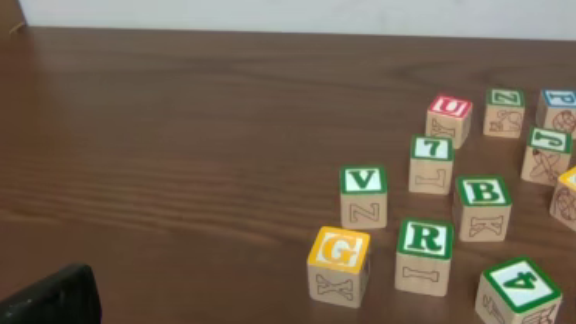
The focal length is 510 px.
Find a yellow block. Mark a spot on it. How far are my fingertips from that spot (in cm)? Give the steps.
Where the fingertips would meet: at (329, 293), depth: about 9.5 cm
Yellow block: at (339, 247), depth: about 28.5 cm
Forward = object depth - fingertip depth = 28.5 - 9.5 = 19.0 cm
Right of the fingertips: about 0.4 cm
Down from the fingertips: about 4.1 cm
Straight-line distance = sqrt(forward^2 + right^2 + down^2) = sqrt(19.0^2 + 0.4^2 + 4.1^2) = 19.4 cm
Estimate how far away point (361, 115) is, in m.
0.46
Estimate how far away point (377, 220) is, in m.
0.34
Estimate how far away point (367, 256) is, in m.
0.29
